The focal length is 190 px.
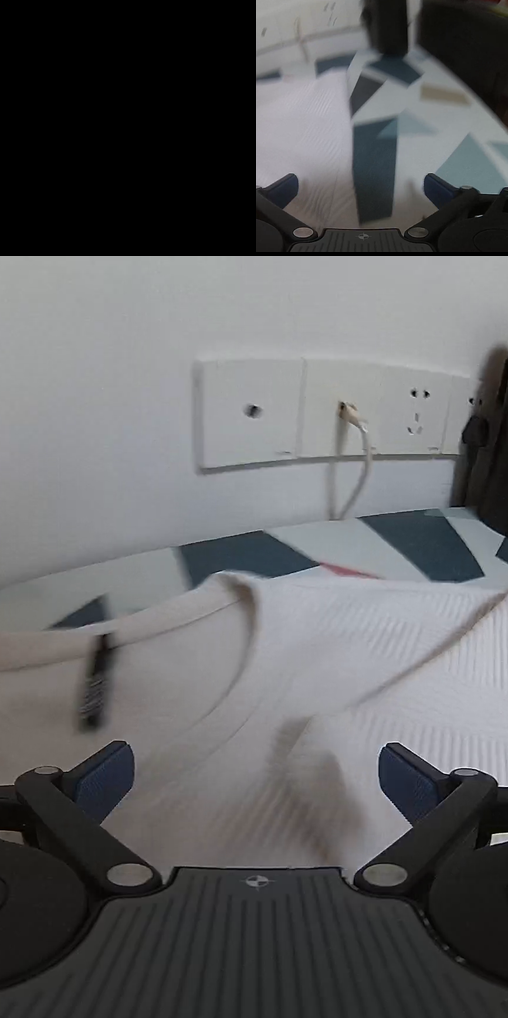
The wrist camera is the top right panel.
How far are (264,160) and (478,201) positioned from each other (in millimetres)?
246

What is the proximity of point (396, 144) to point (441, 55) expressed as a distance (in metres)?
0.279

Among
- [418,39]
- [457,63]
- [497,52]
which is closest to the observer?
[497,52]

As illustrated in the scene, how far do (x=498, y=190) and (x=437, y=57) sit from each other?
338 mm

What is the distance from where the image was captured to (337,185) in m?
0.201

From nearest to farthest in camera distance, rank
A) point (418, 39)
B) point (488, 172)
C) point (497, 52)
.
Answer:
point (488, 172)
point (497, 52)
point (418, 39)

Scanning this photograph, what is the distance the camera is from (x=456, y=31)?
0.352m

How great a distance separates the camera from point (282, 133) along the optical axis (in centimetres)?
26.4

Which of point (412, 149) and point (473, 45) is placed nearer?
point (412, 149)

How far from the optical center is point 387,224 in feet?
0.563

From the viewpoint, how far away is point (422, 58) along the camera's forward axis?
438 millimetres

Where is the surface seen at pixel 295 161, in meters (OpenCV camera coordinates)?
(-0.108, 0.044, 0.226)

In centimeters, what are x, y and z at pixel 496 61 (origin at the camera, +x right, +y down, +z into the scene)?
(20.1, -11.0, 28.4)

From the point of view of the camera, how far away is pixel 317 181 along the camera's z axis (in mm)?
204

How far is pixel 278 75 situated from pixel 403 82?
302mm

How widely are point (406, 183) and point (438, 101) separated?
0.164m

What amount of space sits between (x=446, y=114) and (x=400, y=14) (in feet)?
0.826

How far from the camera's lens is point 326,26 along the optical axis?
1.402ft

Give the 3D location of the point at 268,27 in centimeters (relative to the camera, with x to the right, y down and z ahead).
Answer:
(-27.2, -24.6, 37.7)

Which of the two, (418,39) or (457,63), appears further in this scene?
(418,39)

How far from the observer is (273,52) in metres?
0.422

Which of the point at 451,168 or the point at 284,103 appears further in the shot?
the point at 284,103

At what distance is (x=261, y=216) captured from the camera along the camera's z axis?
6.3 centimetres
